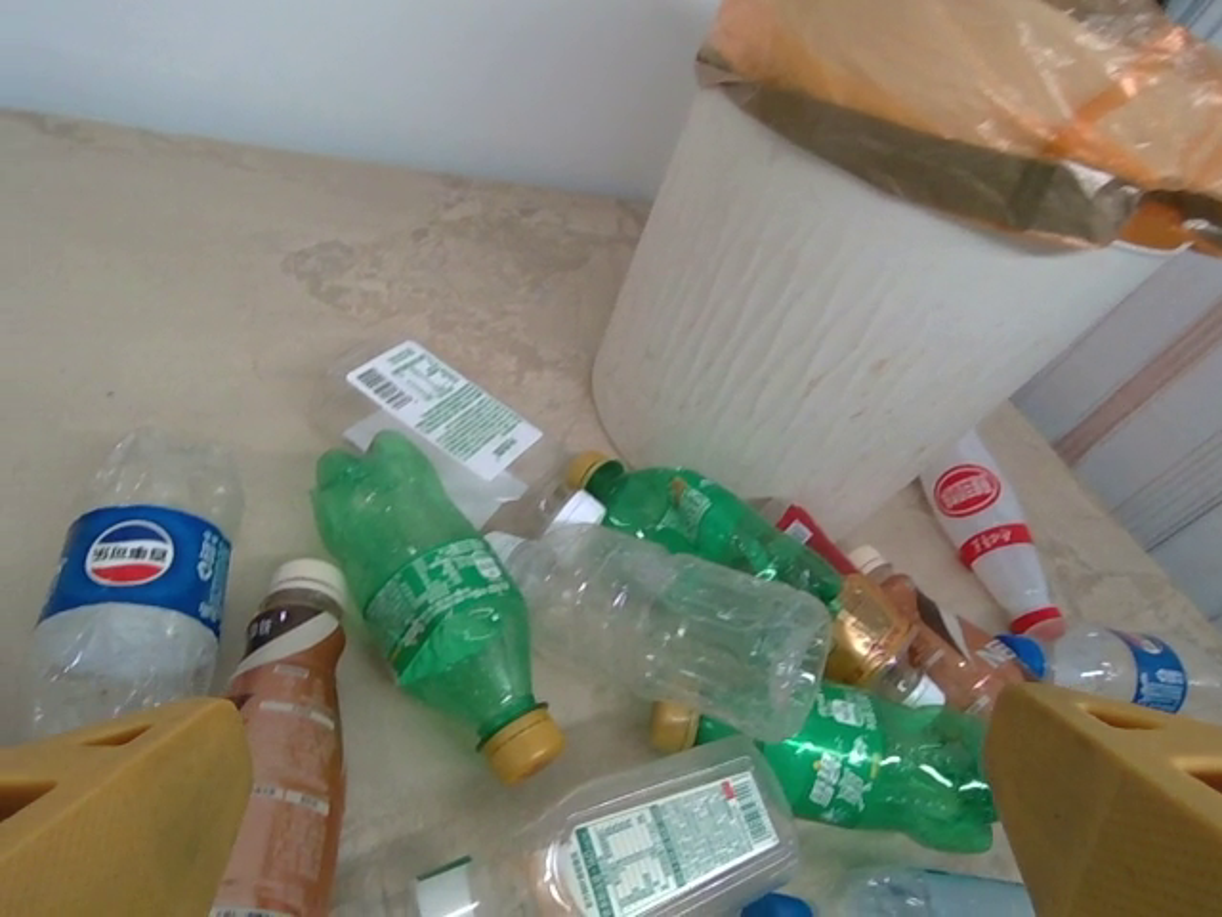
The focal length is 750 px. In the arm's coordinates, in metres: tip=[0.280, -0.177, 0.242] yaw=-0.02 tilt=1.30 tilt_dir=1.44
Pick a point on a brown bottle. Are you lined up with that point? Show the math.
Brown bottle: at (281, 686)
Spot straight below the gripper: below the picture
Gap right in the picture ≈ -0.052 m
Gap up in the picture ≈ 0.085 m
Picture right, in the arm's axes = (cos(yaw), sin(yaw)) = (cos(-0.02), sin(-0.02)) = (1.000, -0.020)
Picture up, in the arm's axes = (-sin(yaw), cos(yaw)) = (0.020, 1.000)
Move = gap right × picture right + gap up × picture up = -0.052 × (1.000, -0.020) + 0.085 × (0.020, 1.000) = (-0.050, 0.086) m
Goal = tip + move = (0.280, -0.177) + (-0.050, 0.086) = (0.230, -0.091) m
Length of the move = √((-0.050)² + 0.086²) = 0.099 m
Lined up (within 0.02 m)? 0.099 ≥ 0.02, so no
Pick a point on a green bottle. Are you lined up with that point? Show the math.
Green bottle: at (443, 610)
Spot straight below the gripper: below the picture
Gap right in the picture ≈ -0.003 m
Gap up in the picture ≈ 0.122 m
Picture right, in the arm's axes = (cos(yaw), sin(yaw)) = (cos(-0.02), sin(-0.02)) = (1.000, -0.020)
Picture up, in the arm's axes = (-sin(yaw), cos(yaw)) = (0.020, 1.000)
Move = gap right × picture right + gap up × picture up = -0.003 × (1.000, -0.020) + 0.122 × (0.020, 1.000) = (-0.001, 0.122) m
Goal = tip + move = (0.280, -0.177) + (-0.001, 0.122) = (0.279, -0.055) m
Length of the move = √((-0.001)² + 0.122²) = 0.122 m
Lined up (within 0.02 m)? 0.122 ≥ 0.02, so no
